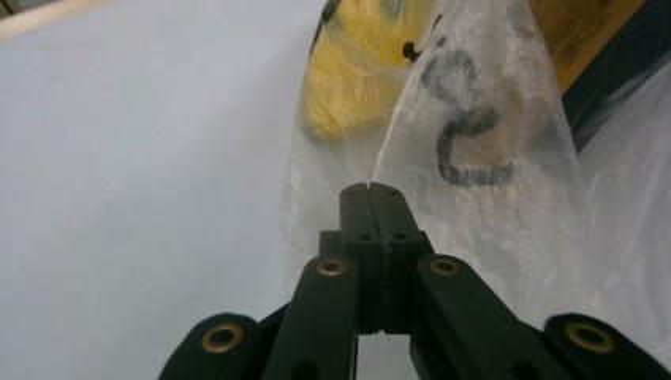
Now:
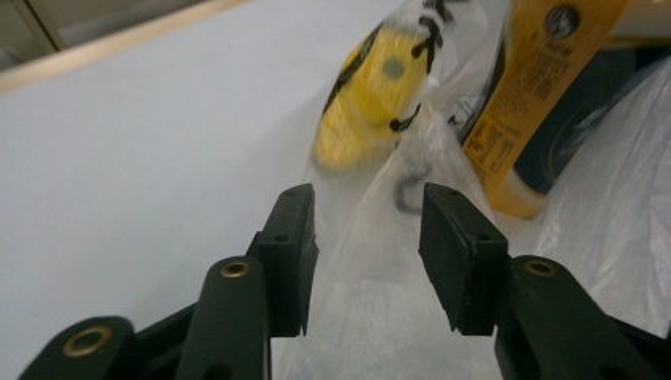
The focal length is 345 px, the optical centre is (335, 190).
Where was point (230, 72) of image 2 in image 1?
[191, 41]
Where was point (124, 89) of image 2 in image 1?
[64, 61]
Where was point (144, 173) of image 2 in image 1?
[87, 160]
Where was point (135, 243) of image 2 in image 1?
[73, 244]
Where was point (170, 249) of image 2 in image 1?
[115, 251]
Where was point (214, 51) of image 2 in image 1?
[173, 17]
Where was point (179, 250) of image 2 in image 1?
[126, 252]
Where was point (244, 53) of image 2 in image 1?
[208, 19]
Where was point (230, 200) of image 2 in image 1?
[188, 190]
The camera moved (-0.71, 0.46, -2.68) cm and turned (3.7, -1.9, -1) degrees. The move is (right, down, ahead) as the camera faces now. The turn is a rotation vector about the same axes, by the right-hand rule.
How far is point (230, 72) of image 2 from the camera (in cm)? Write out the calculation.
In image 1: (191, 41)
Lens distortion: small
Without the rotation = (191, 41) rotated by (-3.7, 1.9, 1) degrees = (210, 66)
Parallax in x = 210 − 230 = -20 px
Pixels from centre = 210 − 335 = -125 px
Depth = (focal length × move right − pixels from centre × move ahead) / parallax = (345 × (-0.71) − (-125) × (-2.68)) / (-20) = (-244.95 − 335) / (-20) = -579.95 / (-20) = 29.0 cm
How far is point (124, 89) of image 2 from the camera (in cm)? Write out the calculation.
In image 1: (64, 61)
Lens distortion: small
Without the rotation = (64, 61) rotated by (-3.7, 1.9, 1) degrees = (90, 84)
Parallax in x = 90 − 124 = -34 px
Pixels from centre = 90 − 335 = -245 px
Depth = (focal length × move right − pixels from centre × move ahead) / parallax = (345 × (-0.71) − (-245) × (-2.68)) / (-34) = (-244.95 − 656.6) / (-34) = -901.55 / (-34) = 26.5 cm
